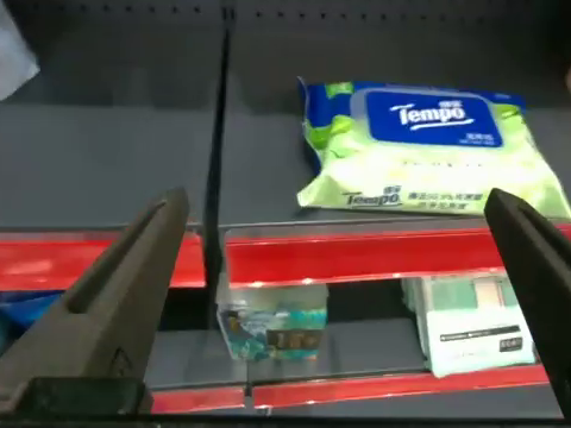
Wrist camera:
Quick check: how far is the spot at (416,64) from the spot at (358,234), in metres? about 0.24 m
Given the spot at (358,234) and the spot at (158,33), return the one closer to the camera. the spot at (358,234)
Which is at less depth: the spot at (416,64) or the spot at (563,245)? the spot at (563,245)
